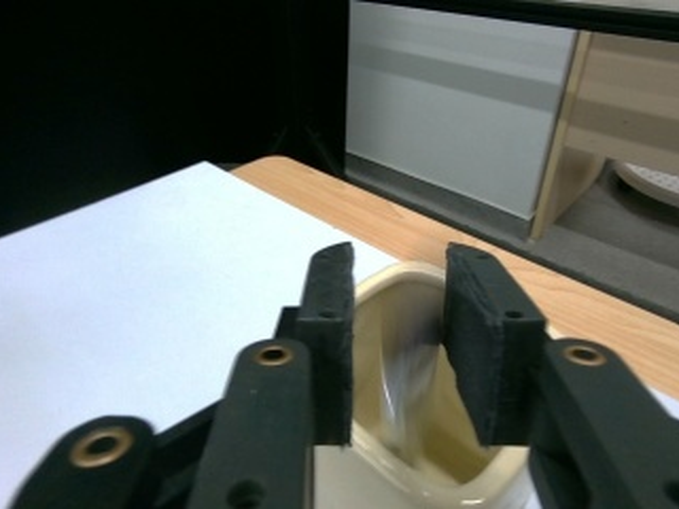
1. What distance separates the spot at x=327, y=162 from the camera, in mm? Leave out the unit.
1468
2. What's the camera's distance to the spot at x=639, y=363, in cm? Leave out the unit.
29.7
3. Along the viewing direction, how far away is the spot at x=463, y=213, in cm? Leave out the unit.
154.9
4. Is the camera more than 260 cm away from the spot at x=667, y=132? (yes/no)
No.
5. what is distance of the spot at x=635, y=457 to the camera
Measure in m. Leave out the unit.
0.048
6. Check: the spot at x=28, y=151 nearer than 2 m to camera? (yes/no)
Yes.
